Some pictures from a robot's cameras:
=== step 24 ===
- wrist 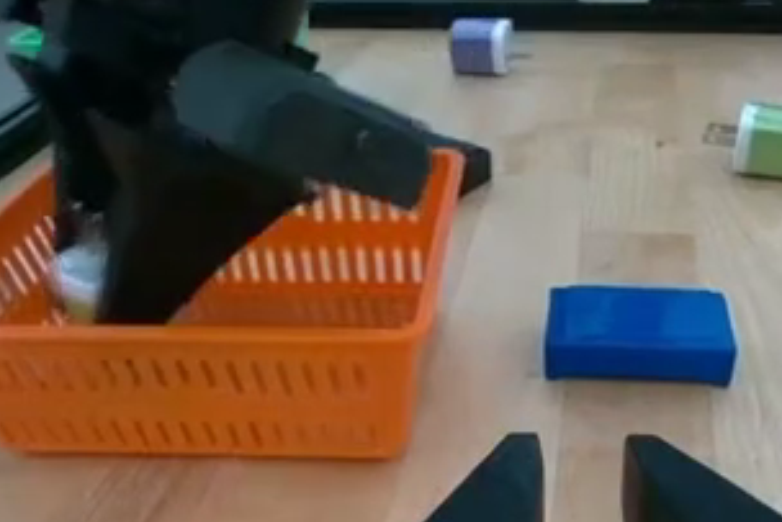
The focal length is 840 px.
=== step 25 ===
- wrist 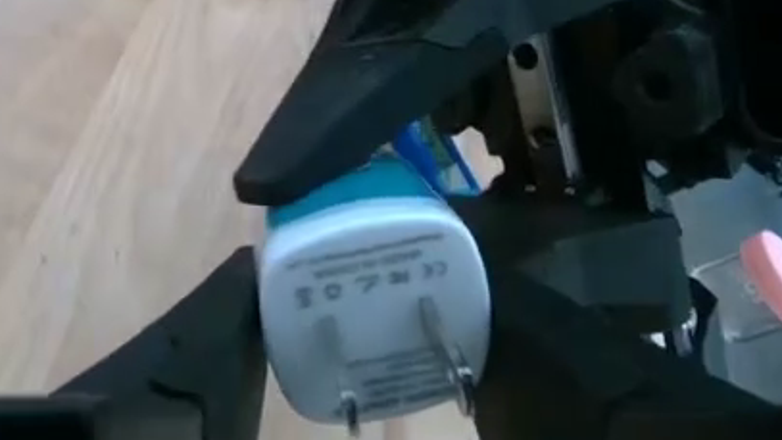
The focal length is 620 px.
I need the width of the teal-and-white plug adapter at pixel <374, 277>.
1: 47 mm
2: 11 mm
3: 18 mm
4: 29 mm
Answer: 4
